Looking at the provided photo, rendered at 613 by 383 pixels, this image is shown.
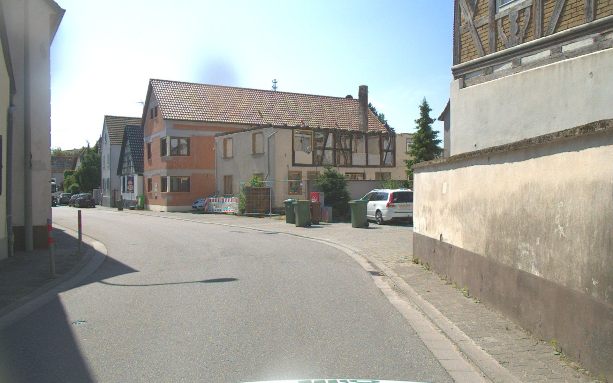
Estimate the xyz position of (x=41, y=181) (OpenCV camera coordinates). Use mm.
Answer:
(-6979, -173, 13332)

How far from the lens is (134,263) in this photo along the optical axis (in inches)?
429

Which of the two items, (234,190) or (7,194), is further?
(234,190)

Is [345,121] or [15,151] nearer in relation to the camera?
[15,151]

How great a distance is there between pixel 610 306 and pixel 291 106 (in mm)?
45376

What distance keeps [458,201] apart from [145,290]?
16.4 ft

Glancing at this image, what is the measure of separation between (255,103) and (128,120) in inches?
867

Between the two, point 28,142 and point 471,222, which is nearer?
point 471,222

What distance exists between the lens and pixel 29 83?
12928 millimetres

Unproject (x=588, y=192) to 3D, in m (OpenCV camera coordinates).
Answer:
(2.35, 0.04, 4.37)

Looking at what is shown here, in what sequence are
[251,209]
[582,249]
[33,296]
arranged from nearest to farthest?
[582,249], [33,296], [251,209]

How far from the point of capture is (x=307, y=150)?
37.0 metres

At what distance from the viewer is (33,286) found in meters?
8.28

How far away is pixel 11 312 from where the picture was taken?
6.63 m

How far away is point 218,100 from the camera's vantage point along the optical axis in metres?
44.7

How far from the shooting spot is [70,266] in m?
10.5

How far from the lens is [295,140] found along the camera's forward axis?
37.2 m

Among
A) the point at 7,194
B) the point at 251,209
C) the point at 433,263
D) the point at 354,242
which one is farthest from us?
the point at 251,209

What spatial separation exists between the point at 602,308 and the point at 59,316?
588 centimetres

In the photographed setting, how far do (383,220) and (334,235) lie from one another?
16.3ft

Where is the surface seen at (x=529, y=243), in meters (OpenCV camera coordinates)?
(2.34, 0.56, 5.52)

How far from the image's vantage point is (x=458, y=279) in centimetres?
800

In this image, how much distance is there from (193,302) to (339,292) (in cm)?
221
